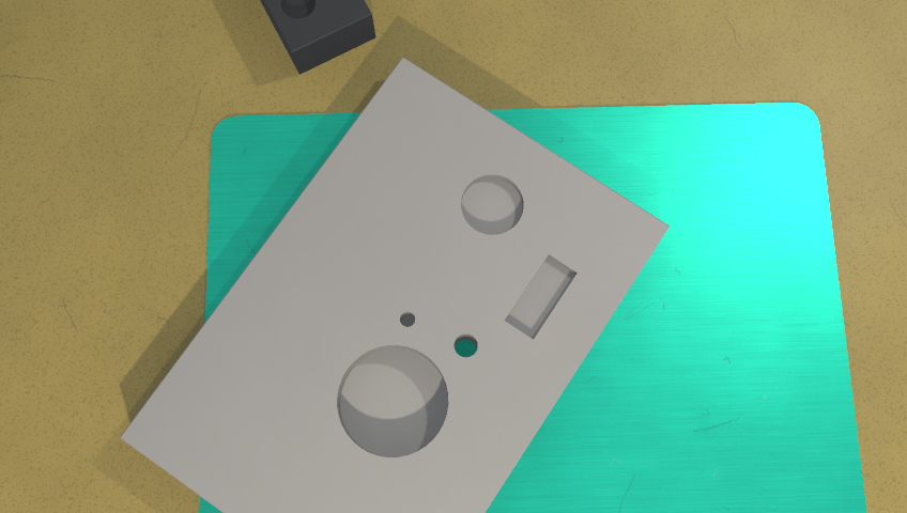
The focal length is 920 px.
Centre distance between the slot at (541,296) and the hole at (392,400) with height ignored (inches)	3 inches
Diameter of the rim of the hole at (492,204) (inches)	1 inch
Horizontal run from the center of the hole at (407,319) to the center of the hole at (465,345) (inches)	1 inch
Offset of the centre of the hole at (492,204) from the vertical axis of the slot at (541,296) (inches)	2 inches
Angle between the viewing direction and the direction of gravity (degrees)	13 deg
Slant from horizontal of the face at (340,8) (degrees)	0 deg
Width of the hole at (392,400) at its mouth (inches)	2 inches
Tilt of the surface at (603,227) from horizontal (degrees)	0 deg
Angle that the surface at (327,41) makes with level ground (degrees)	89 deg
